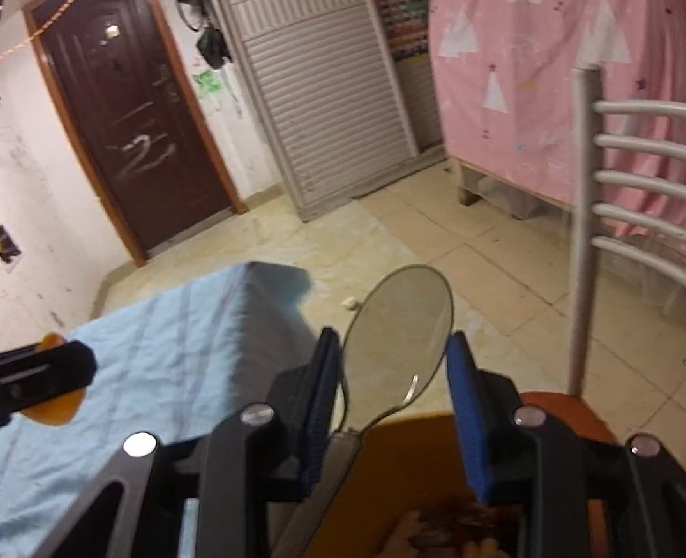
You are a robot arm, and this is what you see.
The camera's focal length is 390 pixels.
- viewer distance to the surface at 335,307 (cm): 151.4
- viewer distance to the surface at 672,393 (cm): 71.8
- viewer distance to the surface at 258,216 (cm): 247.3
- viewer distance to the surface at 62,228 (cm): 212.5
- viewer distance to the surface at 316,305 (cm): 156.2
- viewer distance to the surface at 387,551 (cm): 35.7
